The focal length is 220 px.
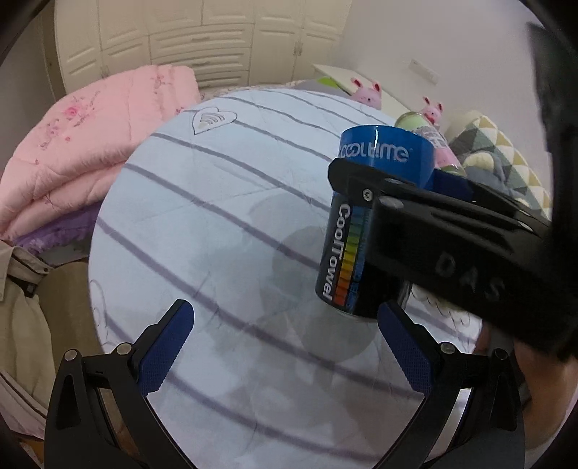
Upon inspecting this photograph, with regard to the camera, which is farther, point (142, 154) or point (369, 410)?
point (142, 154)

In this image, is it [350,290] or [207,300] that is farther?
[207,300]

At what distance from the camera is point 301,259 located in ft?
0.559

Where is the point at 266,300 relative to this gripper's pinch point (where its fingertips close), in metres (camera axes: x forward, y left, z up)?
(0.019, 0.012, -0.009)

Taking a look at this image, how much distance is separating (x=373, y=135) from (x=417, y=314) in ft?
0.486

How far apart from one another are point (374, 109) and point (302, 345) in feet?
1.382

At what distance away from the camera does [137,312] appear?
0.126 m

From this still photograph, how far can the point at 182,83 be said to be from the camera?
31.56 inches

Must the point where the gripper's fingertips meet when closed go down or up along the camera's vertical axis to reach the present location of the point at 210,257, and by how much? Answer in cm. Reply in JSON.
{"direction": "up", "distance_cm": 2.0}

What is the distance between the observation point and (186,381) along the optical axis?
0.357 ft

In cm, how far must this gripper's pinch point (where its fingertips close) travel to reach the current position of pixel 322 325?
4.1

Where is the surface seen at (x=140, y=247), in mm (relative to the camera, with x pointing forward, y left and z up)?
(152, 115, -8)

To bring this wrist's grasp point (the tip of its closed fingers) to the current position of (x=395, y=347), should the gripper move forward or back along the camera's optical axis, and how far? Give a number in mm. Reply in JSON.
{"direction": "back", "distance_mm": 48}

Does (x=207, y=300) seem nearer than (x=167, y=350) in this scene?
No

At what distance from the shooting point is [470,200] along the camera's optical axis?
10.5 centimetres

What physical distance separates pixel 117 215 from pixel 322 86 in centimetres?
123.1

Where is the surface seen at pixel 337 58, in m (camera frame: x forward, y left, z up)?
(1.505, -0.484, 1.632)

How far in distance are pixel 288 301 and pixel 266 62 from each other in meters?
1.952

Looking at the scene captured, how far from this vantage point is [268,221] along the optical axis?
0.602ft

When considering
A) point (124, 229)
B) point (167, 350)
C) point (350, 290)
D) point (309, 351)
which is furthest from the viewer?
point (124, 229)

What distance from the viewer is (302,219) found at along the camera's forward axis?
191 mm

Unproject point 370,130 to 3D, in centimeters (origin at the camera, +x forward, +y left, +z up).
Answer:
(10.5, -4.7, 5.8)

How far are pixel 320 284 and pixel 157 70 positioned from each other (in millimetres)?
1338

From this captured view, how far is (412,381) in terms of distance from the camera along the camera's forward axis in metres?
0.062

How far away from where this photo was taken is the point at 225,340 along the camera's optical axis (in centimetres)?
13.0

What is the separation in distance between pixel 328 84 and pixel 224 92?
0.642 meters

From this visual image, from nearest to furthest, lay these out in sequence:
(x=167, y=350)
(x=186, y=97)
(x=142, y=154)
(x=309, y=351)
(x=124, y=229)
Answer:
(x=167, y=350), (x=309, y=351), (x=124, y=229), (x=142, y=154), (x=186, y=97)
